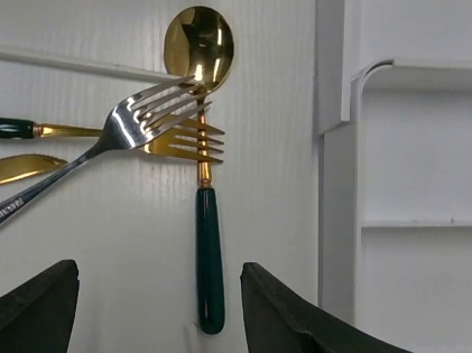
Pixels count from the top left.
Relative to the end effector, the silver fork seen at (138, 118) falls on the left.
The TCP must translate sideways to align with the gold spoon seen at (199, 38), by 2 centimetres to the right.
The gripper's remaining advance to be level with the gold fork seen at (181, 142) is 11 centimetres.
